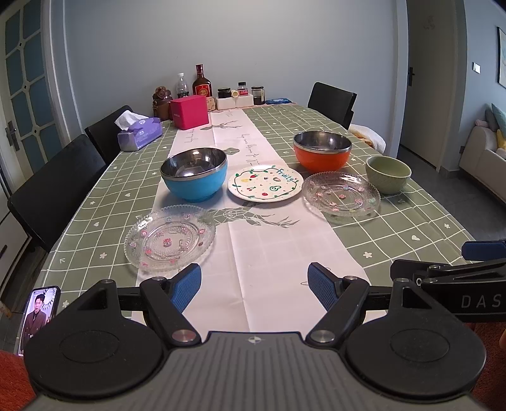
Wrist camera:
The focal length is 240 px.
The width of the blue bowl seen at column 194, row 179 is 11.5 cm.
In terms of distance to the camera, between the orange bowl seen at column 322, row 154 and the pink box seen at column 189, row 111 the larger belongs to the pink box.
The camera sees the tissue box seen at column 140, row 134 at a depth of 71.1 cm.
